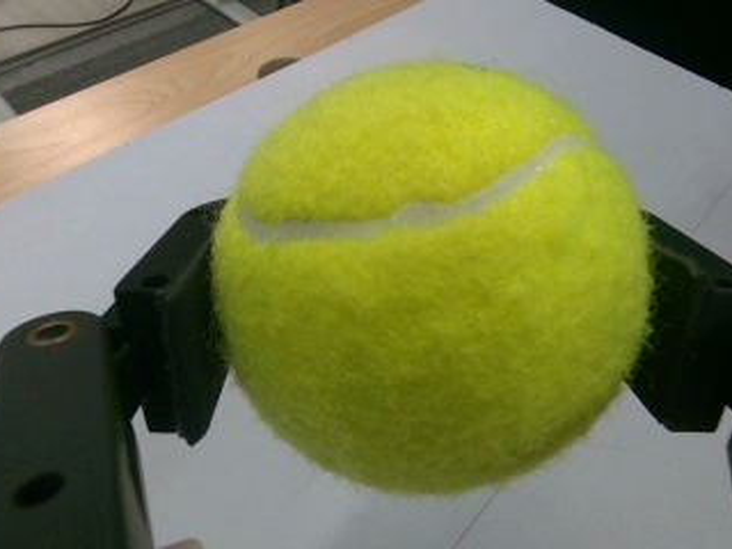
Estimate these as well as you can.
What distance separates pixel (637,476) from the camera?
221 millimeters.
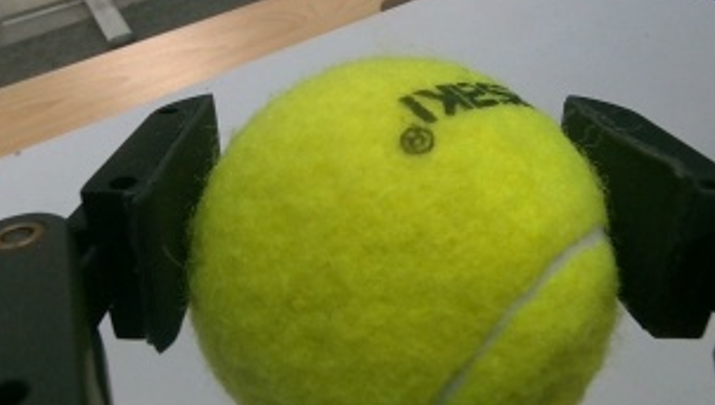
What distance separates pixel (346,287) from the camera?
68 millimeters.
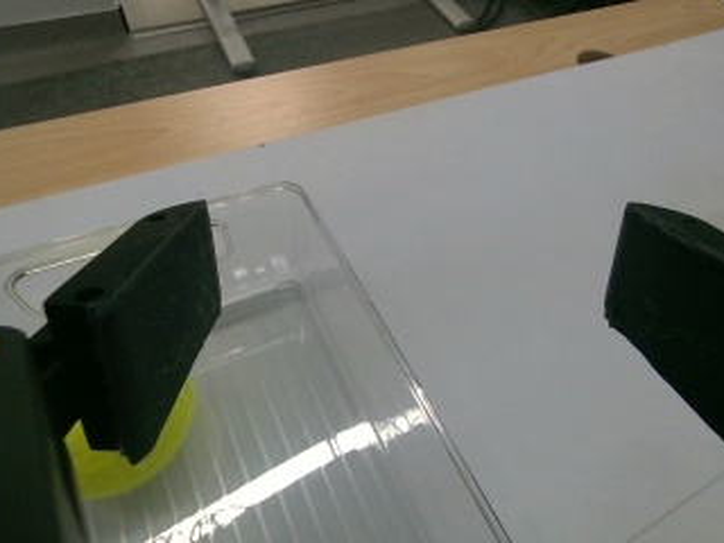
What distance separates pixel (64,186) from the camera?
334 millimeters.
